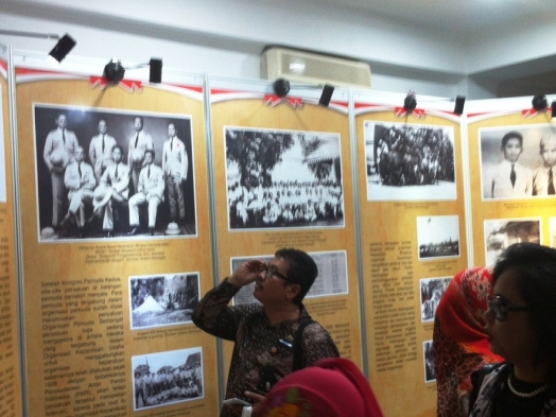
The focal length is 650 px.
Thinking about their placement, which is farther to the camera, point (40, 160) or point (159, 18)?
point (159, 18)

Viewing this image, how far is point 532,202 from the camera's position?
5.03 meters

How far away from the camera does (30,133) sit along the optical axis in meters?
3.14

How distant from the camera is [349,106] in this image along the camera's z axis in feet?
14.6

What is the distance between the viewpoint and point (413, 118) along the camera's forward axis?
15.7 ft

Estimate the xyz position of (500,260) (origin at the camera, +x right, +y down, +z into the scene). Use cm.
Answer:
(59, 14, 175)

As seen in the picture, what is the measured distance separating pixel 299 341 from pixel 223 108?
1565 mm

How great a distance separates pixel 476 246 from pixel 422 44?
72.3 inches

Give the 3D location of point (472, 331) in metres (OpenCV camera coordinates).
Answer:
(0.86, 0.55, 2.92)

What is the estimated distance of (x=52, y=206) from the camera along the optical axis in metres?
3.18

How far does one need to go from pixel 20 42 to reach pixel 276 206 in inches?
69.7

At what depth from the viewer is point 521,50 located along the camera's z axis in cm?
571

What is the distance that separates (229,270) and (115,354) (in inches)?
32.3

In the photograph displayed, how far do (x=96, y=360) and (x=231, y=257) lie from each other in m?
0.97

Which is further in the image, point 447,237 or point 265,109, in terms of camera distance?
point 447,237

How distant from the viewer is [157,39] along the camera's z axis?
4.29m

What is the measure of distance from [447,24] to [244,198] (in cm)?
291

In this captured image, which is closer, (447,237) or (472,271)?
(472,271)

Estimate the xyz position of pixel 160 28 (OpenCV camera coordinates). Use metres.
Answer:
(-0.76, -1.17, 4.24)

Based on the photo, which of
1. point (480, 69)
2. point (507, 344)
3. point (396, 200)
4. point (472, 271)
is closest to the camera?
point (507, 344)

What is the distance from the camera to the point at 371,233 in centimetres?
446

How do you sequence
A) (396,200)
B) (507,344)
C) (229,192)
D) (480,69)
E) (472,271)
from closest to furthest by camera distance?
(507,344), (472,271), (229,192), (396,200), (480,69)

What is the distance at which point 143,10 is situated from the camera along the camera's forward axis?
4.07 metres
